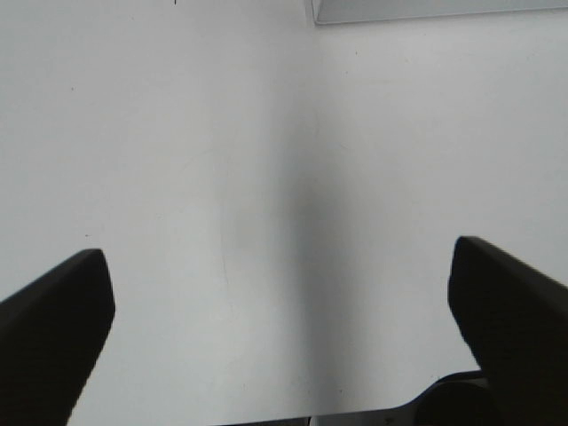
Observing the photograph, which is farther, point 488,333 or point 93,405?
point 93,405

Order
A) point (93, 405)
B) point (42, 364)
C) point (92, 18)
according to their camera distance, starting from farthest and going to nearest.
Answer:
point (92, 18) > point (93, 405) > point (42, 364)

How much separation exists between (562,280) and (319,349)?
0.234 m

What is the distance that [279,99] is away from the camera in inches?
16.37

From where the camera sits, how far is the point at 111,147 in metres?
0.405

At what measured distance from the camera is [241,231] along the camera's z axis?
0.403 meters

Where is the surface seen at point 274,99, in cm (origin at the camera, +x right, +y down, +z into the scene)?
(-0.7, -8.9, 41.6)

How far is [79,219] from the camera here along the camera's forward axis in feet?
1.307

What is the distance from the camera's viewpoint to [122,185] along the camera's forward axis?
0.403 meters

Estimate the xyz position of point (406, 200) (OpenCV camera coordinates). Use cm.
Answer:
(11.7, 0.6, 41.2)

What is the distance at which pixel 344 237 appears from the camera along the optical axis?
0.406 metres

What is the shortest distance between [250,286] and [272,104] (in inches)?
6.73

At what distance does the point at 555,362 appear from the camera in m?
0.081

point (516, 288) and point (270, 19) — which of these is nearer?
point (516, 288)

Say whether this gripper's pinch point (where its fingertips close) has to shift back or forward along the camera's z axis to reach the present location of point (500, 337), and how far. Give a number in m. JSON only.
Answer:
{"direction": "back", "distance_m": 0.021}

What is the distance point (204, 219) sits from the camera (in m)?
0.403

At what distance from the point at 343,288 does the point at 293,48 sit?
0.232 m

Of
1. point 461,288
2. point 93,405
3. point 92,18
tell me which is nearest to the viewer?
point 461,288

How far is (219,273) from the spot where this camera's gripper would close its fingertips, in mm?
287

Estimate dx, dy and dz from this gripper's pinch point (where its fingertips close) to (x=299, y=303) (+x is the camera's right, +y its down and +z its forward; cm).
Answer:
(1.6, 6.8, 27.8)

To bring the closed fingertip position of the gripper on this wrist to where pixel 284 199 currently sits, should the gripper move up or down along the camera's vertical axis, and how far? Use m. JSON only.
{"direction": "up", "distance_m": 0.026}

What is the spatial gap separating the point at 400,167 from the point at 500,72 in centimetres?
13.5

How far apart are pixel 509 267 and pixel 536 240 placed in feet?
1.200

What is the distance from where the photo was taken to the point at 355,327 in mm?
399

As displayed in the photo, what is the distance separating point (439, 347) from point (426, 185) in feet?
0.487

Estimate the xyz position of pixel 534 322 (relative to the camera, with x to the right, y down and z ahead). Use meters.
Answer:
(0.050, 0.026, 0.088)

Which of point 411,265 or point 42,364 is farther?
point 411,265
